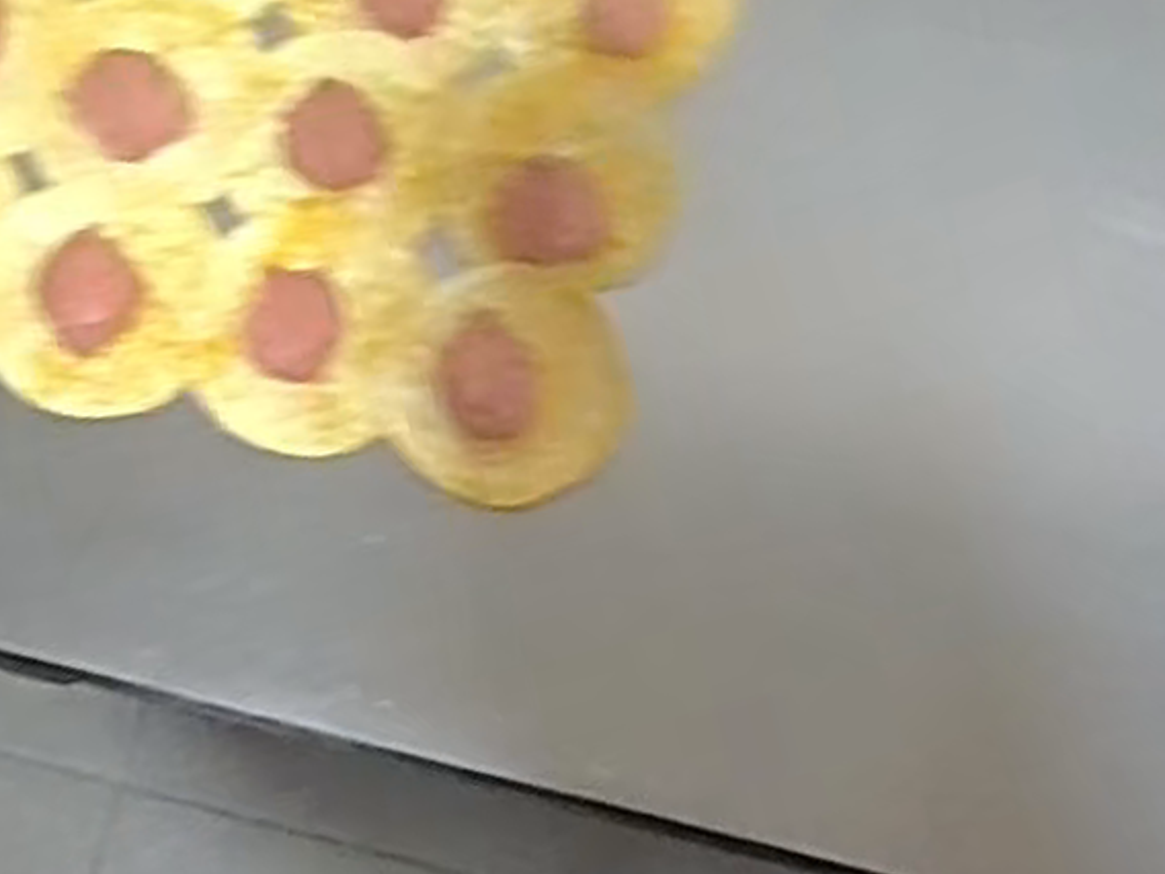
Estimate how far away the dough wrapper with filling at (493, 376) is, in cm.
53.6
